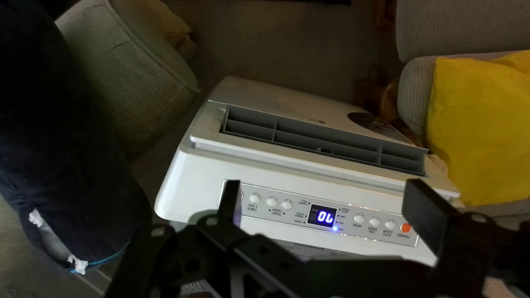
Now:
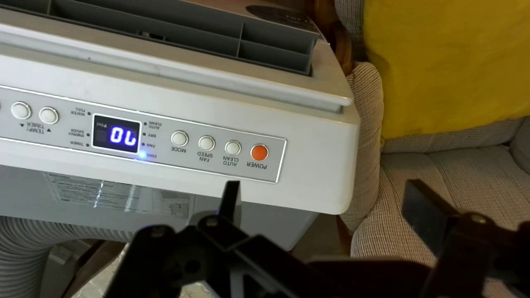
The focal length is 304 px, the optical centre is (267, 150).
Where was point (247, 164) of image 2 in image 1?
[398, 235]
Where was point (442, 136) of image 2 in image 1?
[485, 207]
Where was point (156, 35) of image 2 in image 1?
[328, 150]
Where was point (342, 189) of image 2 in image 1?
hidden
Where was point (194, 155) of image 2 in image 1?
[366, 228]
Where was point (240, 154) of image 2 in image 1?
[394, 228]
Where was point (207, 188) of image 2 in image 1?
[371, 251]
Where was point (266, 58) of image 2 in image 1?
[395, 164]
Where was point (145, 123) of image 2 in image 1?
[339, 209]
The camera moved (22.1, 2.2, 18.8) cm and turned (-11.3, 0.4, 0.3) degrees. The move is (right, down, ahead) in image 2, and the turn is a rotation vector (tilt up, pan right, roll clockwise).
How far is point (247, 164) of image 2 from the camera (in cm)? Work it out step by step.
In image 1: (398, 235)
Lens distortion: small
With the camera's turn undone = (398, 235) rotated by (11.3, -0.4, -0.3) degrees = (391, 172)
Parallax in x = 391 − 247 = 144 px
Pixels from centre = 391 − 267 = 124 px
Depth = (focal length × move right − pixels from centre × move ahead) ÷ parallax = (304 × 22.1 − 124 × 18.8) ÷ 144 = (6718.4 − 2331.2) ÷ 144 = 4387.2 ÷ 144 = 30.5 cm
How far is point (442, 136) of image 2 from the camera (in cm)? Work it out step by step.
In image 1: (485, 207)
Lens distortion: small
With the camera's turn undone = (485, 207) rotated by (11.3, -0.4, -0.3) degrees = (478, 145)
Parallax in x = 478 − 442 = 36 px
Pixels from centre = 478 − 267 = 211 px
Depth = (focal length × move right − pixels from centre × move ahead) ÷ parallax = (304 × 22.1 − 211 × 18.8) ÷ 36 = (6718.4 − 3966.8) ÷ 36 = 2751.6 ÷ 36 = 76.4 cm
